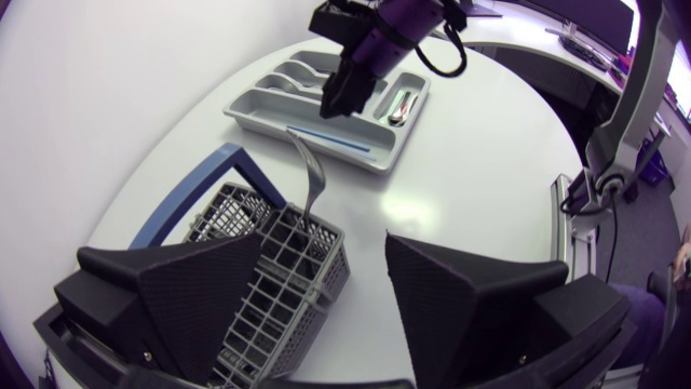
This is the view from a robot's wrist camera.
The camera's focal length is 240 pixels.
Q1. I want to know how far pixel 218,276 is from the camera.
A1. That's 6.9 centimetres.

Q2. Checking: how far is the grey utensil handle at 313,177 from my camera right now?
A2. It's 18.8 centimetres away.

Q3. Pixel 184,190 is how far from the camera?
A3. Roughly 12.8 centimetres from the viewpoint.

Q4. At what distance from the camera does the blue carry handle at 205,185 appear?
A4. About 13.6 centimetres from the camera.

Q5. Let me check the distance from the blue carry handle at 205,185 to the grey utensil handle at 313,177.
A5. Around 8.2 centimetres, point to point.

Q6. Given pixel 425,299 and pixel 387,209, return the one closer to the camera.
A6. Pixel 425,299 sits closer.

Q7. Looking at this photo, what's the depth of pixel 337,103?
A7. About 20.8 centimetres from the camera.

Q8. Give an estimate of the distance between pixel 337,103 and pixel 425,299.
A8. Looks like 17.9 centimetres.

